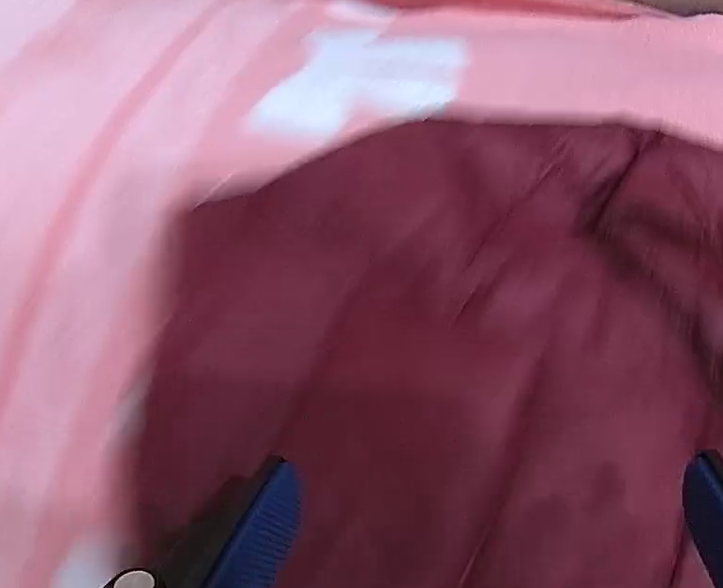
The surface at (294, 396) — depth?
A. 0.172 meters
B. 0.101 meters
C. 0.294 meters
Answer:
A.
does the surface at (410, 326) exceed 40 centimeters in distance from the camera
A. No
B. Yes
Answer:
A.
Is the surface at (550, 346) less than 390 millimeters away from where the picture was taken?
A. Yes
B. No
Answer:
A.
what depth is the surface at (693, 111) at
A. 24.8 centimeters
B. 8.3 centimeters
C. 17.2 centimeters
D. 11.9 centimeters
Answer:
A.
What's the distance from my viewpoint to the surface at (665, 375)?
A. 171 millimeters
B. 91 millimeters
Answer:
A.
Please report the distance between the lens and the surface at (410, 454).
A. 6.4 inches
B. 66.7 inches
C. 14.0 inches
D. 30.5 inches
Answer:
A.
